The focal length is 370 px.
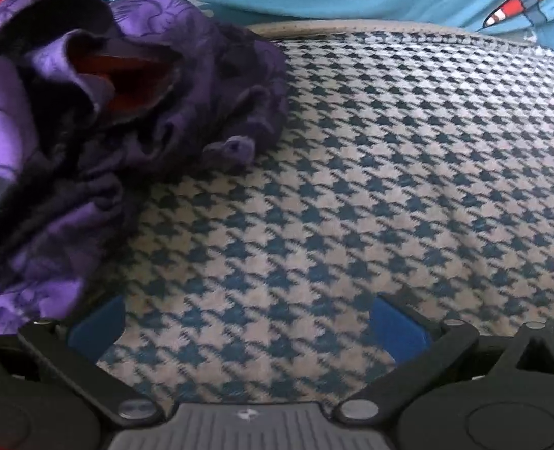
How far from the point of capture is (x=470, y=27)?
432mm

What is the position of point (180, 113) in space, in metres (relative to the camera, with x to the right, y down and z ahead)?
(-0.060, -0.070, 0.228)

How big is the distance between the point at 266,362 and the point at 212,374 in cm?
2.9

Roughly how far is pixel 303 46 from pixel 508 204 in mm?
269

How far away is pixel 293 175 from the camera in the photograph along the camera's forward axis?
269mm

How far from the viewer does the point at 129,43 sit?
0.734ft

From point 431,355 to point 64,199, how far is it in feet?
0.630

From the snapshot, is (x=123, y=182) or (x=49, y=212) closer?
(x=49, y=212)

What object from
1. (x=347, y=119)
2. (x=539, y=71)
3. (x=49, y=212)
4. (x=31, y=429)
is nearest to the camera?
(x=31, y=429)

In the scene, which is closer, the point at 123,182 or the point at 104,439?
the point at 104,439

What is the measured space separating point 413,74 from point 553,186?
7.10 inches

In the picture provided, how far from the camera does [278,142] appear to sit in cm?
28.7

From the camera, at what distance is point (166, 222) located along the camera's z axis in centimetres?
24.7

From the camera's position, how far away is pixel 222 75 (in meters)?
0.286

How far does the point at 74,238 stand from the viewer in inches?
7.43

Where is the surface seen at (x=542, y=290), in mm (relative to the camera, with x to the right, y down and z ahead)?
(179, 45, 207)

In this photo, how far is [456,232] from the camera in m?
0.239

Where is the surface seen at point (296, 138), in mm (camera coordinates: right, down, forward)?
(16, -67, 292)

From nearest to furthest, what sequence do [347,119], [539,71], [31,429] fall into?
[31,429], [347,119], [539,71]

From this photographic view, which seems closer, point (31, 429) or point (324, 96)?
point (31, 429)

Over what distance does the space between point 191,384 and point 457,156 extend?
0.257 m

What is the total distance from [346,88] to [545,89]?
0.266 metres

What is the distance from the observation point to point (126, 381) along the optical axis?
0.180m
